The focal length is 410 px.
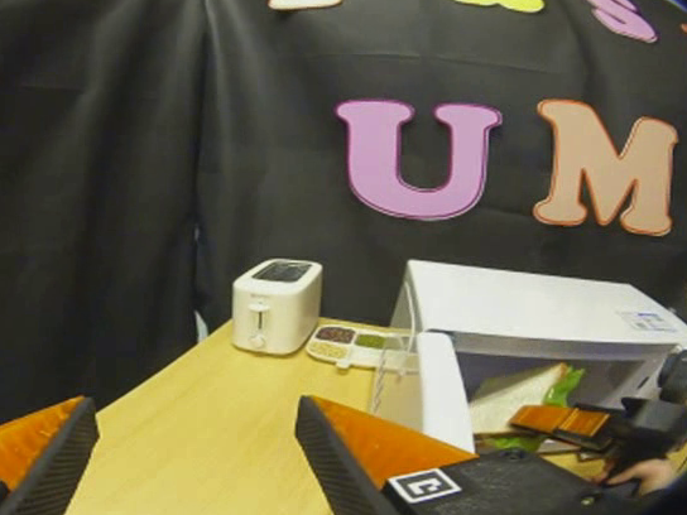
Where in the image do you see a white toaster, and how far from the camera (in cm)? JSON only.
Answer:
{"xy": [277, 304], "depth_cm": 66.6}

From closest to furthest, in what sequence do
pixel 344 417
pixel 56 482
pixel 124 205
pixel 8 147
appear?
pixel 56 482 < pixel 344 417 < pixel 8 147 < pixel 124 205

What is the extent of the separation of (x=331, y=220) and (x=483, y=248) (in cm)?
33.4

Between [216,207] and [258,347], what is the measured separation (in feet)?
1.295

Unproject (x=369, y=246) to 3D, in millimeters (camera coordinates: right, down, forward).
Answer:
(56, -25, 856)

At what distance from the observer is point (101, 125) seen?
0.624m

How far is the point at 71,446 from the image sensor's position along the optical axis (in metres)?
0.089

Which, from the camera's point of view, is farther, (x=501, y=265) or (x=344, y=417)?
(x=501, y=265)

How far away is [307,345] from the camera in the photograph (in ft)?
2.487

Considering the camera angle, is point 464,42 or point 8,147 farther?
point 464,42

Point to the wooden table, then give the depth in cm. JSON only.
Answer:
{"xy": [197, 475], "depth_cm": 40.0}

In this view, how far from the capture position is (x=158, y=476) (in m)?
0.380

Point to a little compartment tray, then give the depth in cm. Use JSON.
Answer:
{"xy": [351, 345], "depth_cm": 77.9}

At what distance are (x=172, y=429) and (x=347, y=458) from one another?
18.93 inches

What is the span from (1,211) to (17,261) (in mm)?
107

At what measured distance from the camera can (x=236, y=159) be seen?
857mm

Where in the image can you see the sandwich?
(513, 395)

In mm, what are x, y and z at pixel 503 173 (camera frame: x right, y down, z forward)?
(347, -186, 787)

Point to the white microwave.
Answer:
(532,314)

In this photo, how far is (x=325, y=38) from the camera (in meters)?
0.778

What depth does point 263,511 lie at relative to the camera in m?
0.365

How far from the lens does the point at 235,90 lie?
2.731 ft
